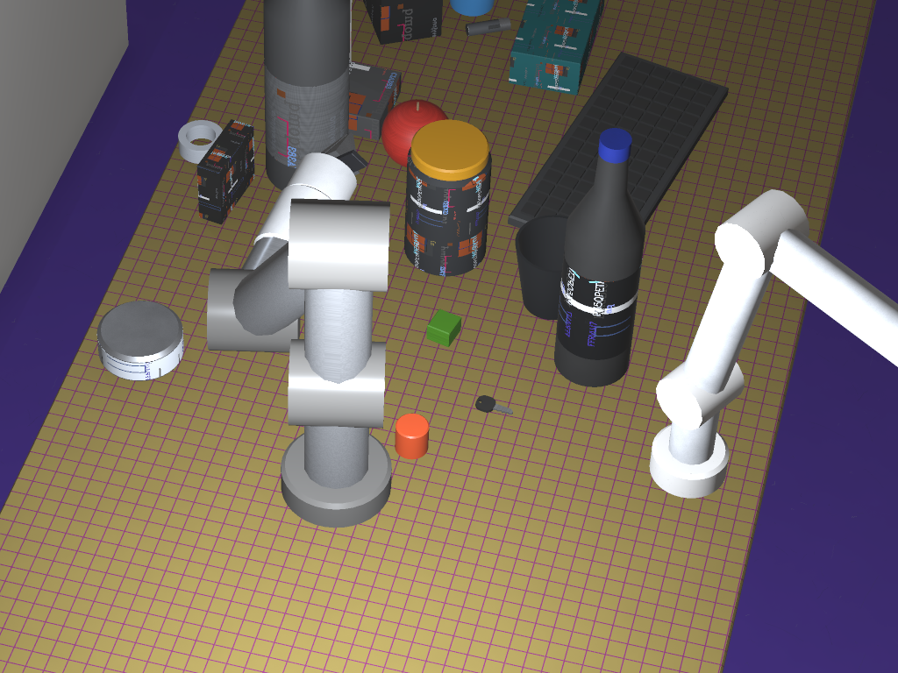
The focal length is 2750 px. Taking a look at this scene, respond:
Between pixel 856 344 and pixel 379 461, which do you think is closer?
pixel 379 461

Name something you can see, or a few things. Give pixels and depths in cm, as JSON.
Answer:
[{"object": "can", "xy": [140, 340], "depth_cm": 271.7}, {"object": "box", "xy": [225, 172], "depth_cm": 284.4}]

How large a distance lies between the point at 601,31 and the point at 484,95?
17.7cm

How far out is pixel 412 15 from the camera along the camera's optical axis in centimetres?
307.1

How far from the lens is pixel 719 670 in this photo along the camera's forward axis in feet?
8.23

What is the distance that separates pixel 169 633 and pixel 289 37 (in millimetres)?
630

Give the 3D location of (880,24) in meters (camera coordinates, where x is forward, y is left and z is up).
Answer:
(4.106, -0.645, 0.467)

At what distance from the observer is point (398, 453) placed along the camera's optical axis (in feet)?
8.76

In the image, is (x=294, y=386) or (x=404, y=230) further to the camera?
(x=404, y=230)

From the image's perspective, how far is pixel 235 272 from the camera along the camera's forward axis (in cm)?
266.3

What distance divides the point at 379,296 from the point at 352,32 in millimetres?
416

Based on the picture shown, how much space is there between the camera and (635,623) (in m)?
2.54

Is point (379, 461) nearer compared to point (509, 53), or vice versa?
point (379, 461)

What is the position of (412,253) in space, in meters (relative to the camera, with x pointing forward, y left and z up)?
(2.835, 0.038, 0.085)

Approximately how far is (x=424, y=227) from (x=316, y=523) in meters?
0.36

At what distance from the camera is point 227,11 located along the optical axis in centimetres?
406.9

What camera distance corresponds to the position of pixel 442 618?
8.329 feet

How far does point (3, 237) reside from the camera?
361.7 cm
